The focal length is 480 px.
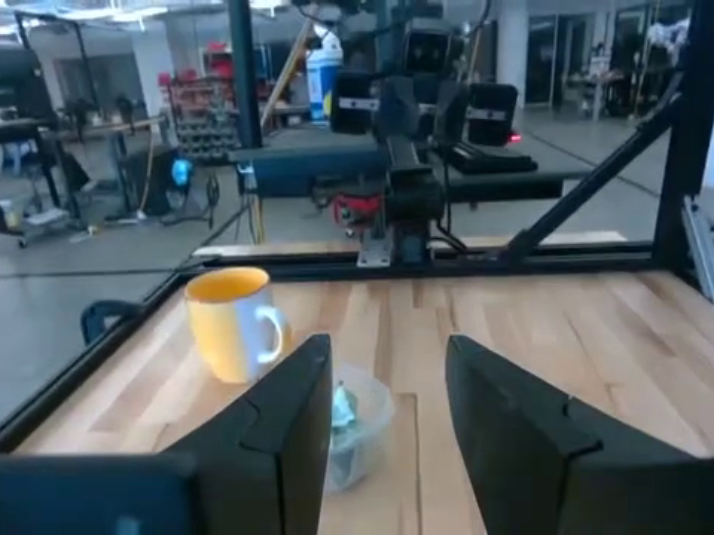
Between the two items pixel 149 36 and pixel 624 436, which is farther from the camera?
pixel 149 36

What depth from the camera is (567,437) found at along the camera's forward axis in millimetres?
63

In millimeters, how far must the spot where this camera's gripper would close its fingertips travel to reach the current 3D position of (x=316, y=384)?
32

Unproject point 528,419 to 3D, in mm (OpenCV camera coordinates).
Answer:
(24, 22, 68)

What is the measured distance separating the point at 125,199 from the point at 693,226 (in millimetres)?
4086

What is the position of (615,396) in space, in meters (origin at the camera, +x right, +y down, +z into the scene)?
(0.233, 0.117, 0.437)

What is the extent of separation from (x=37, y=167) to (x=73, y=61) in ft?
3.001

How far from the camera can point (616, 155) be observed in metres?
0.636

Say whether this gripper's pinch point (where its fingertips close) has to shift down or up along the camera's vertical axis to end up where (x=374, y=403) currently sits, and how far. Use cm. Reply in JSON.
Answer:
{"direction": "down", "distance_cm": 8.7}

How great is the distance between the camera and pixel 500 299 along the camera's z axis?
0.635 metres

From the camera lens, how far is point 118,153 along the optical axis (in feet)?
12.807

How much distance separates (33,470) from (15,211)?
188.14 inches

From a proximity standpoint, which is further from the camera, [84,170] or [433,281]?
[84,170]

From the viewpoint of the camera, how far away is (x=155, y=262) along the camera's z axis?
3259mm

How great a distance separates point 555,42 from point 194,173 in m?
3.000

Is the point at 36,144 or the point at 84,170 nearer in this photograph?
the point at 36,144

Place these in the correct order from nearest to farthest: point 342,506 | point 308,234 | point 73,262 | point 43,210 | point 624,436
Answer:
point 624,436 < point 342,506 < point 308,234 < point 73,262 < point 43,210

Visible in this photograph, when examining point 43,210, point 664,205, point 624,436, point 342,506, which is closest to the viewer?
point 624,436

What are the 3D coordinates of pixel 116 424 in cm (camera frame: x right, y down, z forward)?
(-22.6, 14.8, 44.5)

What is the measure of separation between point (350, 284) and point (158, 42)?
3850 millimetres

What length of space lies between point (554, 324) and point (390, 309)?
19.7 centimetres

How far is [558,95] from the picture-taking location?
3.751 metres

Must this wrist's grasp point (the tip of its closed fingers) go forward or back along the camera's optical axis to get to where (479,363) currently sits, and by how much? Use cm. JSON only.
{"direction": "back", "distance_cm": 1.9}

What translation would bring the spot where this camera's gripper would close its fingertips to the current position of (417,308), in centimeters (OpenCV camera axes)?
(7.0, 3.3, 51.4)

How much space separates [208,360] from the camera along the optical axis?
48.4 centimetres

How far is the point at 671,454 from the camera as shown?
6.0cm

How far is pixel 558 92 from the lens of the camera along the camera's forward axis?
374.5cm
